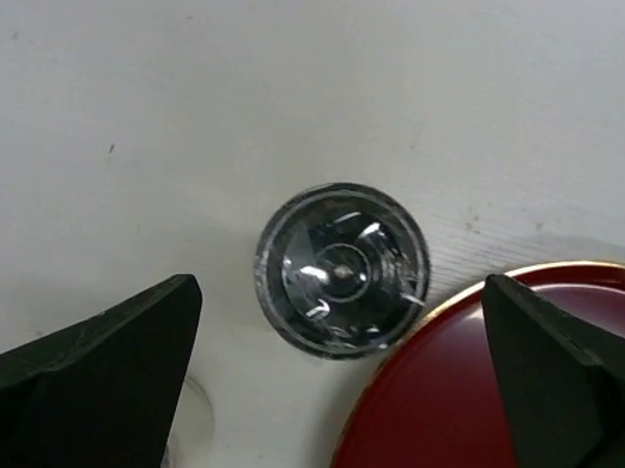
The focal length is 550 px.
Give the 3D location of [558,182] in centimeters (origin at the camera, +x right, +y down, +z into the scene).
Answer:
(15.5, -3.3, 33.3)

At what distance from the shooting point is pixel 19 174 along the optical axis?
0.331 m

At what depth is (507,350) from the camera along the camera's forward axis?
126 mm

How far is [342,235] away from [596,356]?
0.118m

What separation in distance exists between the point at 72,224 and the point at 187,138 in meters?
0.082

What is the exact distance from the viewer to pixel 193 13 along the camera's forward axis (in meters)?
0.346

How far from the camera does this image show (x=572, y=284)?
0.314 metres

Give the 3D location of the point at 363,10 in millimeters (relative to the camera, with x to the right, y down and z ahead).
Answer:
(33, -143, 347)

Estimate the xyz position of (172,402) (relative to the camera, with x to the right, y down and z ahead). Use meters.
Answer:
(-0.033, 0.040, 0.134)

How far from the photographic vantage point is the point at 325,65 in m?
0.342

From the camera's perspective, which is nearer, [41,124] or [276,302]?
[276,302]

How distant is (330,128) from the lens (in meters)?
0.336

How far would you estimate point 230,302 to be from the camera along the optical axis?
32.1 cm

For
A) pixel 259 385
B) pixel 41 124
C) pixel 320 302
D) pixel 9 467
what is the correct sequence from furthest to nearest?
1. pixel 41 124
2. pixel 259 385
3. pixel 320 302
4. pixel 9 467

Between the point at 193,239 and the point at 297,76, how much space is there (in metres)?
0.118

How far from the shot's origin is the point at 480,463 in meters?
0.307

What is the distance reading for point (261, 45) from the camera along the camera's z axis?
1.127 ft

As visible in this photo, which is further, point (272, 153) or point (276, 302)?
point (272, 153)

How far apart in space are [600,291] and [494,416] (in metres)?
0.098

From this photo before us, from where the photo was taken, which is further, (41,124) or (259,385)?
(41,124)

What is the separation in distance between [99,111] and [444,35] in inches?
8.62

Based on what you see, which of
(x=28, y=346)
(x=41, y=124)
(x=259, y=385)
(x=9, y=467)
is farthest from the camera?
(x=41, y=124)

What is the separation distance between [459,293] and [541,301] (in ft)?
0.694
